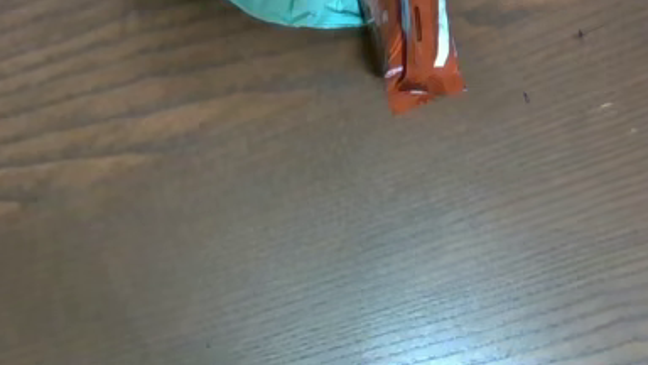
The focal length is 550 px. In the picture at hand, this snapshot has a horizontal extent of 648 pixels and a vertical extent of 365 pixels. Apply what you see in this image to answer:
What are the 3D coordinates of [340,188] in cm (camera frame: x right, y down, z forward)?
(0.8, 0.3, 26.9)

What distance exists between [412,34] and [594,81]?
0.322 ft

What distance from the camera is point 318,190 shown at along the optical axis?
0.27m

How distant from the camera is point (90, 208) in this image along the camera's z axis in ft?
0.89

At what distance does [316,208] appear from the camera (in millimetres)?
270

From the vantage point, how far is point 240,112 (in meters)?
0.27

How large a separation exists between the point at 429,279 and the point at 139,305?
146mm

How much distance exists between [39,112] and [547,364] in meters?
0.28

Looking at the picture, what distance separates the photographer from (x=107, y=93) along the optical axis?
0.891 ft

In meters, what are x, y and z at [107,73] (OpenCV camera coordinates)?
(-0.108, -0.054, 0.271)

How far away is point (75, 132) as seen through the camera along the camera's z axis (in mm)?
272

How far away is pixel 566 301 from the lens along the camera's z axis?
26.8 centimetres

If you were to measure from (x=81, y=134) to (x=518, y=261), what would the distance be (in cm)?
22.5

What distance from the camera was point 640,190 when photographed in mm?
266

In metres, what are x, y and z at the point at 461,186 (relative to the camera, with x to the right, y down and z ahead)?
(0.066, 0.002, 0.268)

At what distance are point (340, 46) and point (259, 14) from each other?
4.4cm

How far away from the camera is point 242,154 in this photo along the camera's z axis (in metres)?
0.27
